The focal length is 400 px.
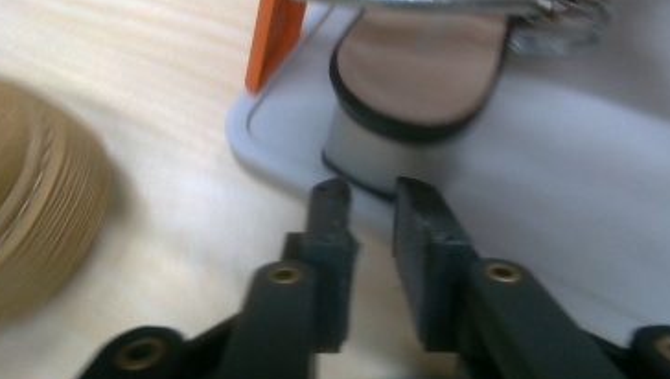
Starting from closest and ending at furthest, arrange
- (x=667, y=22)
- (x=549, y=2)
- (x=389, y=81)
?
(x=549, y=2), (x=389, y=81), (x=667, y=22)

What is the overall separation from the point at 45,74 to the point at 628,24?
30.2cm

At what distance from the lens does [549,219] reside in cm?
15.6

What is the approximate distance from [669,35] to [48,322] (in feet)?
1.025

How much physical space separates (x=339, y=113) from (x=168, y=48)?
12.1 cm

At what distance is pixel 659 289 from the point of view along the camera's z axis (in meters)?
0.145

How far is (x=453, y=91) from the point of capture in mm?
121

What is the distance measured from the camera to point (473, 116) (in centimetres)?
11.9

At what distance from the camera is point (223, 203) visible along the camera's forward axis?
16.9 cm

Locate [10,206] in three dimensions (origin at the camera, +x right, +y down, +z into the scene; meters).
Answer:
(-0.098, 0.005, 0.120)

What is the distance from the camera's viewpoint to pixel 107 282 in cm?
15.4

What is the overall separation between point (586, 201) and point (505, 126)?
0.045 metres

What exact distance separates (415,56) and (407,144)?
3.0cm

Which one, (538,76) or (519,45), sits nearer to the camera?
(519,45)

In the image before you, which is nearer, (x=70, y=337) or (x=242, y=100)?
(x=70, y=337)

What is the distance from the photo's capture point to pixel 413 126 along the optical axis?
0.116 m

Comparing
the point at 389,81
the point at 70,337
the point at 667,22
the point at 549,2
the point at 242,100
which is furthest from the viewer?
the point at 667,22

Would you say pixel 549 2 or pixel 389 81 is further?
pixel 389 81

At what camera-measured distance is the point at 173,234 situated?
16.3cm

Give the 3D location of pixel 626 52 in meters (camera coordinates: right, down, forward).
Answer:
(0.146, -0.069, 0.198)

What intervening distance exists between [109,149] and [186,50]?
6.5 centimetres

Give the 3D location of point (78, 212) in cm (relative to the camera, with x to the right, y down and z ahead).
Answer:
(-8.8, 0.8, 13.7)

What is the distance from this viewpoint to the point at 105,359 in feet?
0.177
